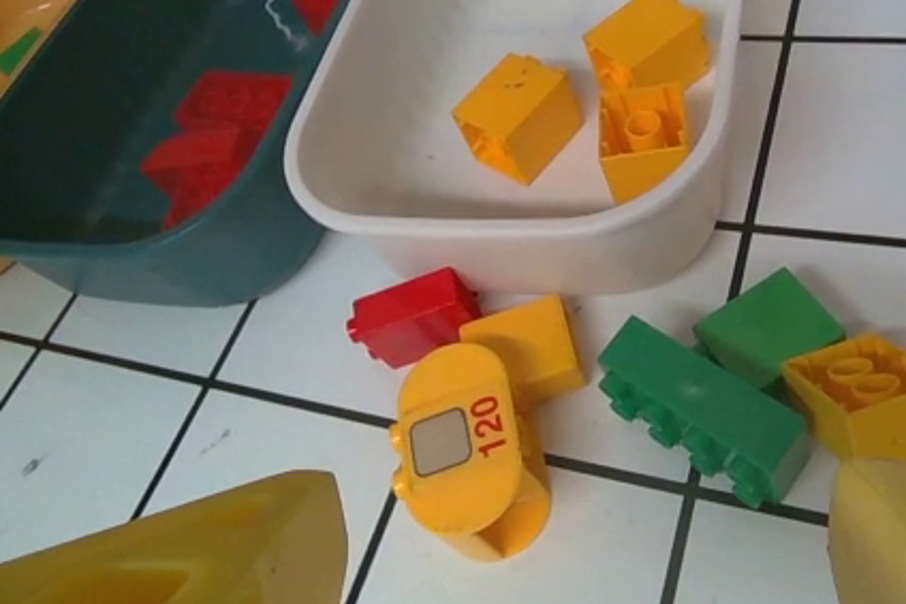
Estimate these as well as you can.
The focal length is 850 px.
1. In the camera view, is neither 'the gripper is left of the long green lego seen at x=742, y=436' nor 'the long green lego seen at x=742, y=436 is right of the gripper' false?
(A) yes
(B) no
A
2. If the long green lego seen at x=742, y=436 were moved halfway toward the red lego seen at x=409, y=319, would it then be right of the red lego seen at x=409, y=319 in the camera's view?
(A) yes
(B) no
A
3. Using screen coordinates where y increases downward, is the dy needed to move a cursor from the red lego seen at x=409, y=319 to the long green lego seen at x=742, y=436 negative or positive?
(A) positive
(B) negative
A
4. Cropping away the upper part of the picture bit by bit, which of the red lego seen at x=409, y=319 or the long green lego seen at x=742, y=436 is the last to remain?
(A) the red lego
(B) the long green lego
B
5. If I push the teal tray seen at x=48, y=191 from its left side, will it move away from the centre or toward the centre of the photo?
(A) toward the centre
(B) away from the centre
A
